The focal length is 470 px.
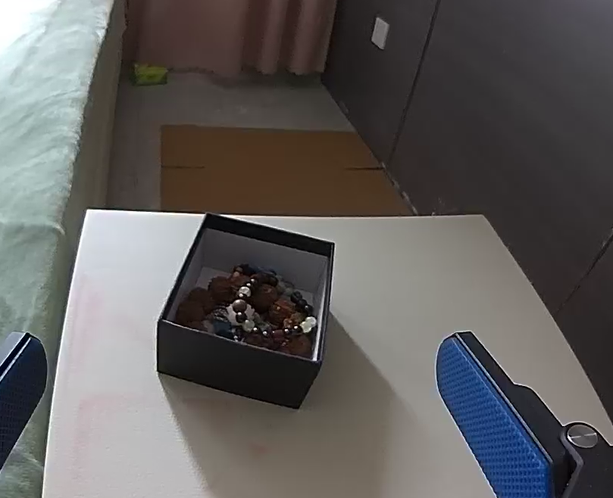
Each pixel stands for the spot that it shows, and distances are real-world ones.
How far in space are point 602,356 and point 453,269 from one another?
0.475m

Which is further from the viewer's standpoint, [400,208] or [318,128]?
[318,128]

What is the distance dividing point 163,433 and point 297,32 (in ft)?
5.357

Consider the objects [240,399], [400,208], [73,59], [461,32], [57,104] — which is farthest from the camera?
[400,208]

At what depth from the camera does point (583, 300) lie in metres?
0.735

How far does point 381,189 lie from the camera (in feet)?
4.416

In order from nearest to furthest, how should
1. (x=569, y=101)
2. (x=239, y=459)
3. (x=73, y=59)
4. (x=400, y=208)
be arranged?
1. (x=239, y=459)
2. (x=73, y=59)
3. (x=569, y=101)
4. (x=400, y=208)

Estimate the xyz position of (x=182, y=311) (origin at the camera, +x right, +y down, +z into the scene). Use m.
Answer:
(-0.087, 0.045, 0.321)

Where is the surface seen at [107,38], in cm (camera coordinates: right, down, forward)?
(-41.6, -44.5, 85.5)

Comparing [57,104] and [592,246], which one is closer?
[57,104]

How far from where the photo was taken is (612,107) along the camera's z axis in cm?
64.2

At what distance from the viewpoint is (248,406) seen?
11.94 inches

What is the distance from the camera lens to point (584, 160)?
0.717m

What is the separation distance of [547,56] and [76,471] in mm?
946

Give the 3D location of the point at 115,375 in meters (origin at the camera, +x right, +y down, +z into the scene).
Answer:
(-0.127, 0.090, 0.294)

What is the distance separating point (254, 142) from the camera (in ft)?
4.605

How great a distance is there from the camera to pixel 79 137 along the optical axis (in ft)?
1.712

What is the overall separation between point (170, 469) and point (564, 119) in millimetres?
834

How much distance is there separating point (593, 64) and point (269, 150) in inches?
37.67

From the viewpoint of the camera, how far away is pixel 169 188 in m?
1.160

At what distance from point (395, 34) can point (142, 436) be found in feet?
4.339

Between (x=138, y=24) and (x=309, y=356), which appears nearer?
(x=309, y=356)

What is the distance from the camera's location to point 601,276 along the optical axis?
695 millimetres
